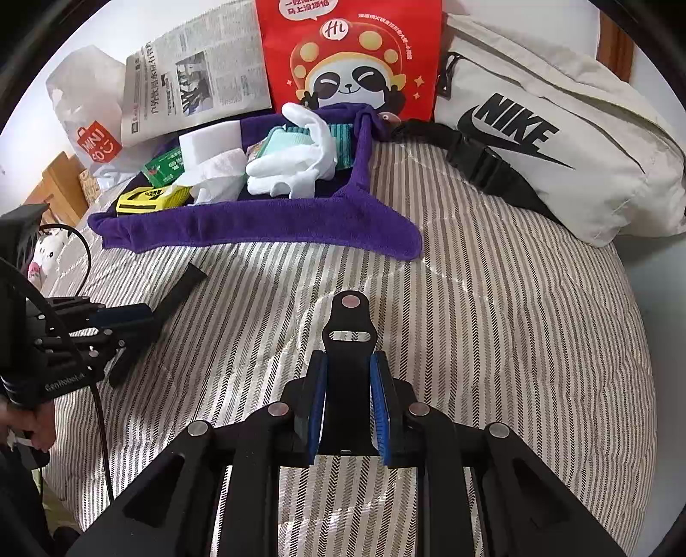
camera-to-point at [500, 189] distance (inches) = 9
the point at [185, 333] depth (inches) = 7
more distant of the point at [396, 80] / the point at [136, 327] = point at [396, 80]
farther from viewpoint the point at [483, 218] vs the point at [452, 375] = point at [483, 218]
straight-line distance the point at [483, 218] to the point at [185, 333] (inches) = 11
distance the point at [396, 80] to the point at [136, 327] (inches) = 15
estimated 3D distance, the point at [500, 189] to the point at [452, 375] (inches) = 8
